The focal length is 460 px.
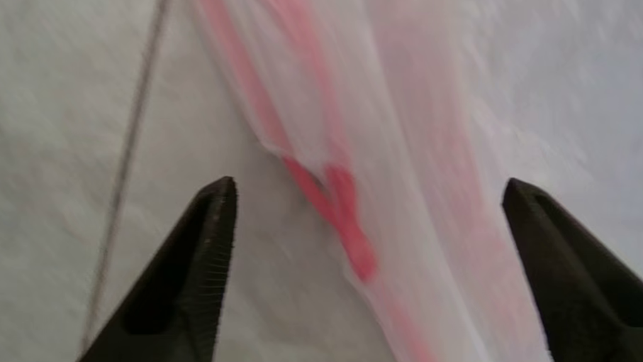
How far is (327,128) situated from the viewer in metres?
0.17

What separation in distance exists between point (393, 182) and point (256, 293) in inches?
2.79

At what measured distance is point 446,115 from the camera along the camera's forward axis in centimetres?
16.6

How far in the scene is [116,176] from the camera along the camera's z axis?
160 mm

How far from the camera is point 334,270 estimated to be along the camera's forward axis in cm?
18.4

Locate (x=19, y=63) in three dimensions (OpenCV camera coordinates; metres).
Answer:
(-0.094, -0.036, 0.145)

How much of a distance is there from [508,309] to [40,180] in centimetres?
19.5

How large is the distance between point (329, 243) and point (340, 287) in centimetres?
2.2

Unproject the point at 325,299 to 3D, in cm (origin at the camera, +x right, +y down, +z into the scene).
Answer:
(0.2, 5.0, 18.8)

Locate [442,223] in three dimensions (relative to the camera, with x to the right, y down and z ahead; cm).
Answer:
(4.9, 1.7, 17.8)

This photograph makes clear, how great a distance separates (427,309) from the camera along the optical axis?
192 millimetres

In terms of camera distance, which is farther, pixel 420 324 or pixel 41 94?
pixel 420 324

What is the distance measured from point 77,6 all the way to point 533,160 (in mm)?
167

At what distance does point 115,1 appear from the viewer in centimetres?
14.4

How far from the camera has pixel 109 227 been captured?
16.5cm

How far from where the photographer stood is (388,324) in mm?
192

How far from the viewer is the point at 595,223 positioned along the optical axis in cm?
19.1

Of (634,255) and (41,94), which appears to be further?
(634,255)

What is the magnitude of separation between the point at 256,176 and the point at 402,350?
0.341 feet
